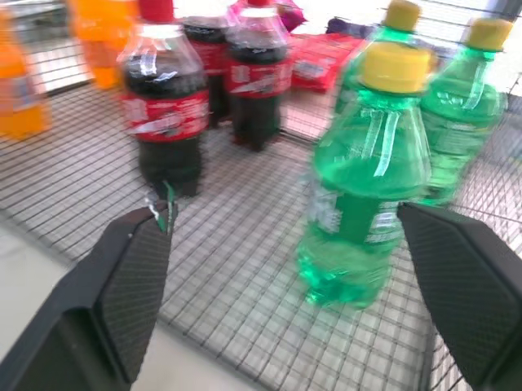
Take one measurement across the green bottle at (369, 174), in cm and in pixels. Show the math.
Physical span ≈ 5.8 cm
Edges: (312, 165), (425, 184)
Span in the image = √((425 - 312)² + (184 - 165)²) = 115 px
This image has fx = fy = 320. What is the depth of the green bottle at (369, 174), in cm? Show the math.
Distance = focal length × physical span / span in the image = 320 × 5.8 / 115 = 16.1 cm
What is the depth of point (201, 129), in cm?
26.5
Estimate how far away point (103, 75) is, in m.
0.43
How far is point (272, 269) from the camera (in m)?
0.24
